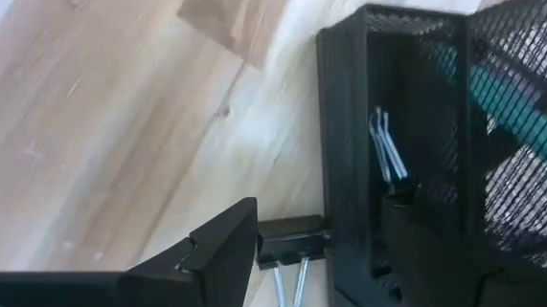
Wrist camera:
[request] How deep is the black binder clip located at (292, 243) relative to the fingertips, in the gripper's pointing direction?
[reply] 2.1 cm
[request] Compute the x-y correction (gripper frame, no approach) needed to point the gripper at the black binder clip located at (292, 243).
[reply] left 0.9 cm, down 3.0 cm
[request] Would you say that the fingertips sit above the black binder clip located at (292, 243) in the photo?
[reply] yes
